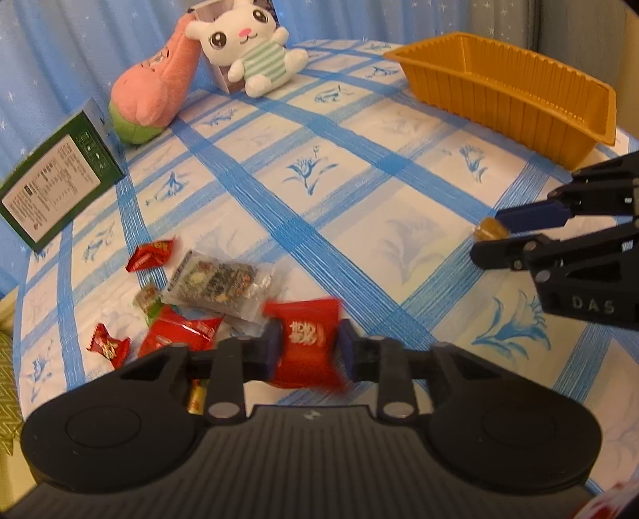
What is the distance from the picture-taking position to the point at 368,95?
352mm

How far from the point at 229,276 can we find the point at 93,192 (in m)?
0.33

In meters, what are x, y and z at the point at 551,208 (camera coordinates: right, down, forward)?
(0.142, -0.026, 0.133)

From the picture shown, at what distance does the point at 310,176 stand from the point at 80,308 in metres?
0.27

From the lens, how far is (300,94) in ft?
1.29

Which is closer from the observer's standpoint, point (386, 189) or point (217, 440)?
point (217, 440)

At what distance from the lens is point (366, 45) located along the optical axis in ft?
1.67

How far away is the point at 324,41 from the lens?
603 millimetres

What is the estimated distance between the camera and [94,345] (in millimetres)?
182

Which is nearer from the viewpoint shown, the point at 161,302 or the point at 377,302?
the point at 377,302

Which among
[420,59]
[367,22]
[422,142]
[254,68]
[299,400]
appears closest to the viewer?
[299,400]

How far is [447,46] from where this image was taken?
32.9 centimetres

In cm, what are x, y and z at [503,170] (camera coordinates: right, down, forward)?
(17.8, -7.6, 22.9)

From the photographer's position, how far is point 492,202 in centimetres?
21.1

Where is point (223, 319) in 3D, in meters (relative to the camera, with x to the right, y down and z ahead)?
(-0.058, 0.044, 0.188)

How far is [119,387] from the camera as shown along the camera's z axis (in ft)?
0.20

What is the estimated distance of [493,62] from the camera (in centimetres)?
32.3

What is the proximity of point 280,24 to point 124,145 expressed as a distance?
506mm

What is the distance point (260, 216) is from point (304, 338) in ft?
0.46

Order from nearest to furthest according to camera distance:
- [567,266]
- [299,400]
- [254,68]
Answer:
1. [567,266]
2. [299,400]
3. [254,68]

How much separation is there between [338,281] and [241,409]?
0.14 m

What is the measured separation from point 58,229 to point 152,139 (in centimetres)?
22.1

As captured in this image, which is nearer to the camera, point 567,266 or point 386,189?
point 567,266
